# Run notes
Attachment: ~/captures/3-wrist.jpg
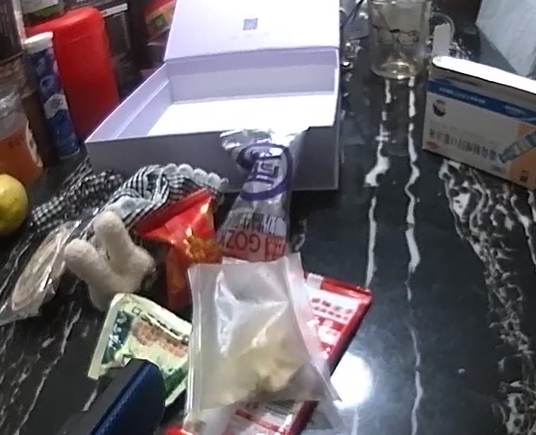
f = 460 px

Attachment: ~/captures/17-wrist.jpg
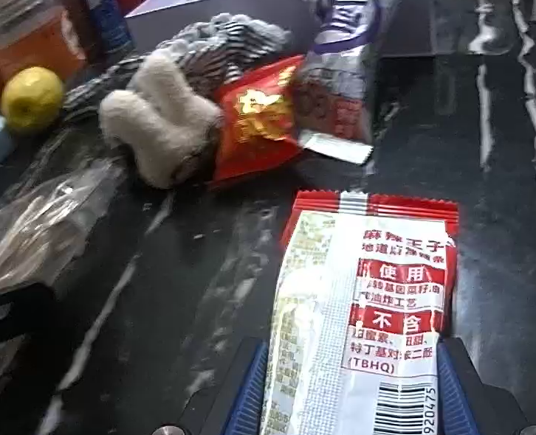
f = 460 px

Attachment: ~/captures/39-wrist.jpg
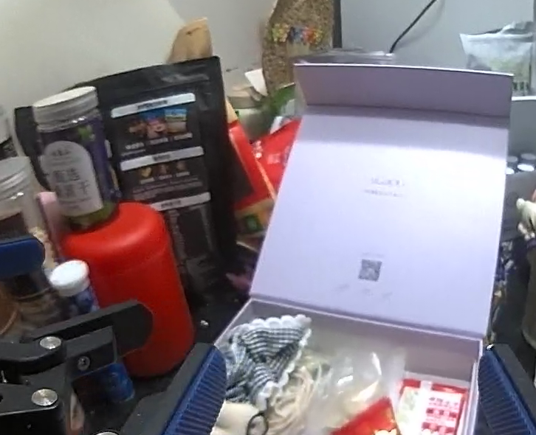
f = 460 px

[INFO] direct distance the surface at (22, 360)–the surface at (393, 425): 267mm
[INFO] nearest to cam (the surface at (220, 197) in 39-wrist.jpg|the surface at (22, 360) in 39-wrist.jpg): the surface at (22, 360) in 39-wrist.jpg
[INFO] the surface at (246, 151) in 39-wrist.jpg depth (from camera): 462mm
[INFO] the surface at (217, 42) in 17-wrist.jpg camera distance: 232mm
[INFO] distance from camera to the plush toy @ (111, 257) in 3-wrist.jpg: 270mm
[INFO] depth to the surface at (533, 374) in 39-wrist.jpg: 358mm
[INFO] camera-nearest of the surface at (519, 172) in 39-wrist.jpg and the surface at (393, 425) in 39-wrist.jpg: the surface at (393, 425) in 39-wrist.jpg
